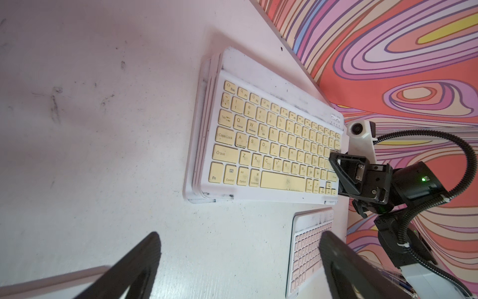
- How far forward must the end effector still travel before its fingertips draw level with the white keyboard @ (266, 145)?
A) 0.029 meters
B) 0.061 meters
C) 0.014 meters
D) 0.129 meters
- D)
- Is the white keyboard @ (266, 145) positioned to the left or right of the gripper in this frame?
A) right
B) left
- A)
